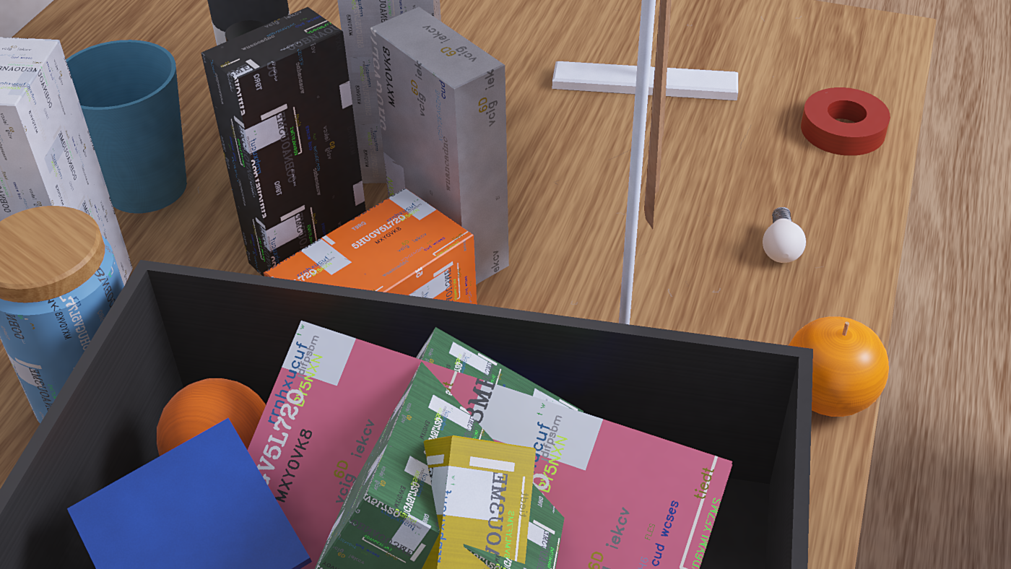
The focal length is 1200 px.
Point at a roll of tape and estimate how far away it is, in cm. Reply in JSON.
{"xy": [841, 133], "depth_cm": 97.0}
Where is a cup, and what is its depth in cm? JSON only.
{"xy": [135, 128], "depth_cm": 87.7}
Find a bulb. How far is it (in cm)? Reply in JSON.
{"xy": [783, 237], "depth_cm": 86.9}
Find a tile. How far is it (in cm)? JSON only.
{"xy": [191, 513], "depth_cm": 60.9}
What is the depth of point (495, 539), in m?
0.558
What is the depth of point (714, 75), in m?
1.044
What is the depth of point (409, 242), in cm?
79.8
